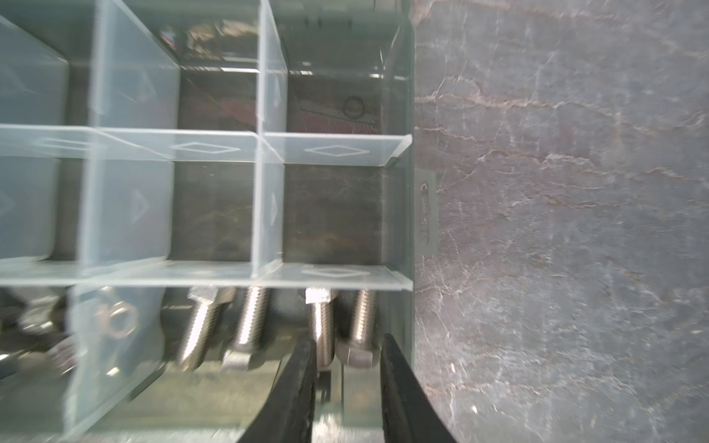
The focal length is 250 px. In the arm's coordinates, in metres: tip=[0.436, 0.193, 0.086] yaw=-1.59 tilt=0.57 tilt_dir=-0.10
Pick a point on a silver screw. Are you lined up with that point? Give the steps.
Silver screw: at (358, 326)
Spot straight below the gripper: (340, 303)
Gap right in the picture ≈ 0.010 m
Gap up in the picture ≈ -0.009 m
Picture right, in the arm's axes = (cos(yaw), sin(yaw)) = (cos(-1.59), sin(-1.59)) = (-0.019, -1.000)
Picture up, in the arm's axes = (-sin(yaw), cos(yaw)) = (1.000, -0.019)
Move = gap right * picture right + gap up * picture up = 0.010 * (-0.019, -1.000) + (-0.009) * (1.000, -0.019) = (-0.009, -0.010) m
Target = tip + move = (0.436, 0.193) + (-0.009, -0.010) = (0.427, 0.183) m
Length of the move = sqrt((-0.009)^2 + (-0.010)^2) = 0.013 m
Lined up (within 0.02 m)? 0.013 < 0.02, so yes
